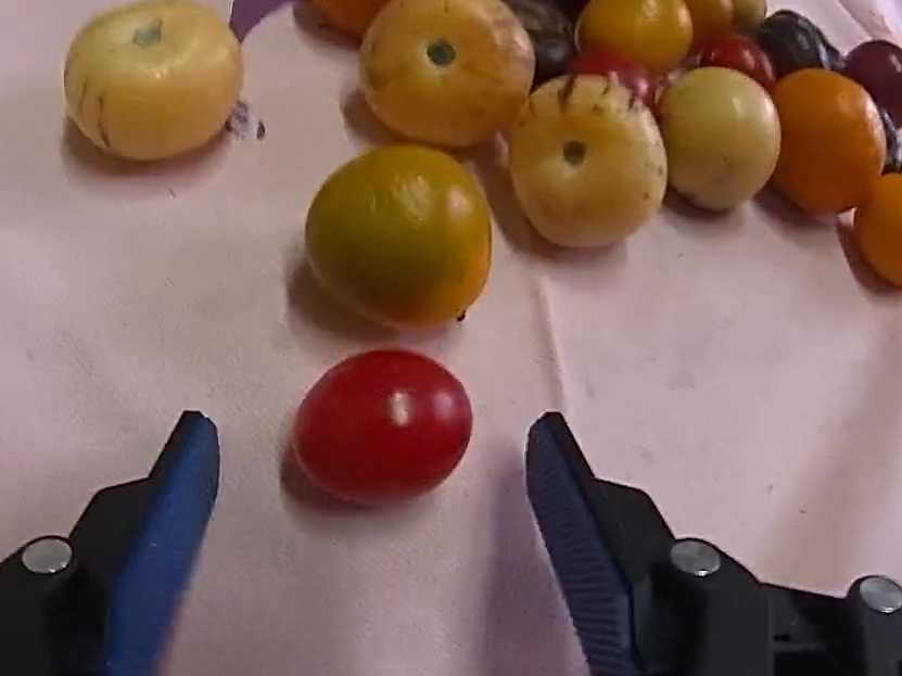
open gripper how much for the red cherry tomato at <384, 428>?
Looks like 0.030 metres.
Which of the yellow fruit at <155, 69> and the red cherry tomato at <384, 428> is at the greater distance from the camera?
The yellow fruit.
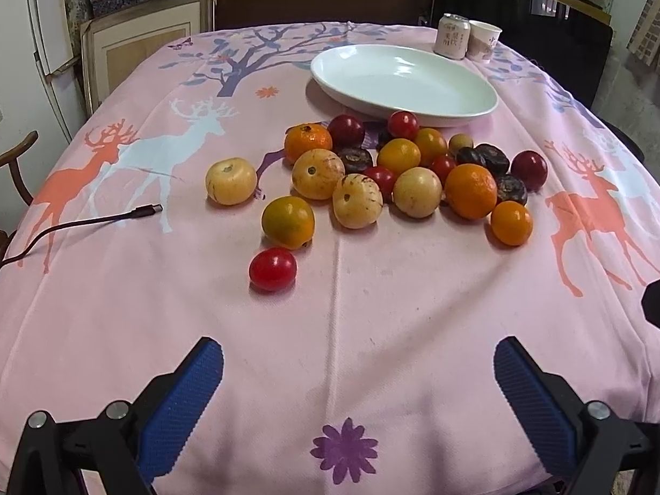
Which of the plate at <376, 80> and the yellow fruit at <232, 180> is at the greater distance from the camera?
The plate.
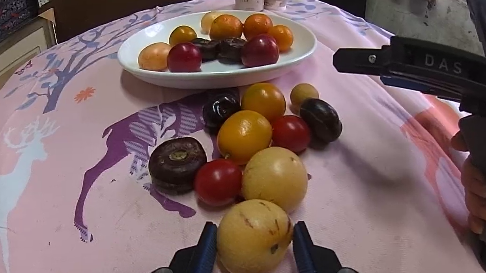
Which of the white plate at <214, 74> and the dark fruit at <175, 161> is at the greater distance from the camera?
The white plate.
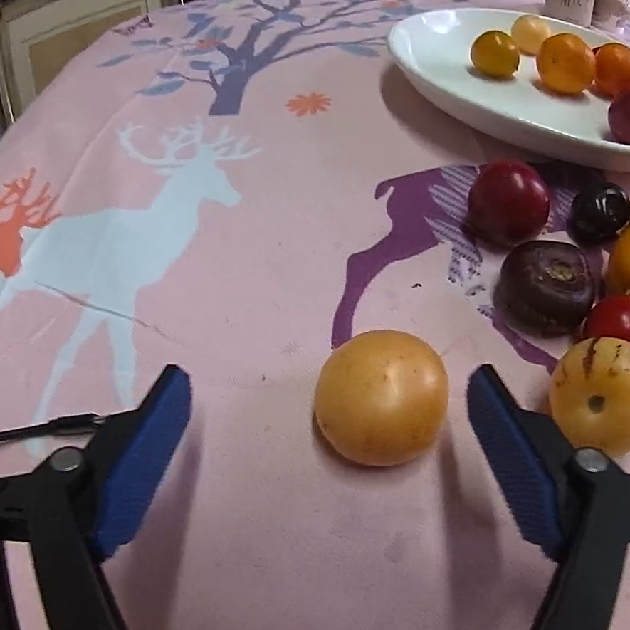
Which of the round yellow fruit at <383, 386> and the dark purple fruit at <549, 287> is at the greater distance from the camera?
The dark purple fruit.
